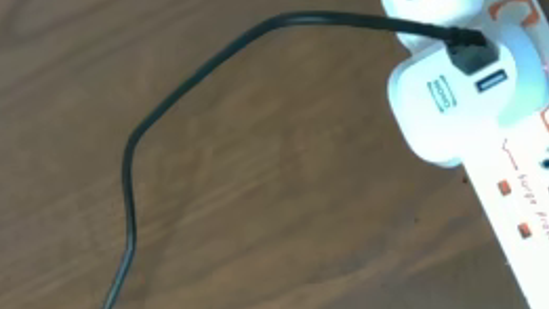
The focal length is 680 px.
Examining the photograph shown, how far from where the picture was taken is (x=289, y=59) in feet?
1.293

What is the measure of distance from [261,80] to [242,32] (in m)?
0.032

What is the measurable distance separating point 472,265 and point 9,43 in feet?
1.085

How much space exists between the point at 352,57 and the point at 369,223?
91 millimetres

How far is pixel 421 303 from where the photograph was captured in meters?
0.340

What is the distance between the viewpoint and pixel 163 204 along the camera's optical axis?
0.418 meters

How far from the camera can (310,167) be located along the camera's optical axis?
0.379 m

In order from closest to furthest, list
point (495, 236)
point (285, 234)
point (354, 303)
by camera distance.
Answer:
point (495, 236)
point (354, 303)
point (285, 234)

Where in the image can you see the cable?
[129,215]

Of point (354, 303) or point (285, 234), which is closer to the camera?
point (354, 303)

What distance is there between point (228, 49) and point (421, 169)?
13.6cm

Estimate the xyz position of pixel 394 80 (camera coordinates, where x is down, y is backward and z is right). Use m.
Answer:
(-0.033, -0.306, 0.054)

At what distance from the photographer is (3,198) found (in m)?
0.471

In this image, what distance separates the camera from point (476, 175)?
1.025 feet

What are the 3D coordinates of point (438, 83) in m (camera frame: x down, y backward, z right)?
(-0.031, -0.292, 0.071)

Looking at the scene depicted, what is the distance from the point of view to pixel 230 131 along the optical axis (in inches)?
15.93

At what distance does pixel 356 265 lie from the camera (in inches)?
14.13

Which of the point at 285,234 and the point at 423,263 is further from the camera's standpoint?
the point at 285,234
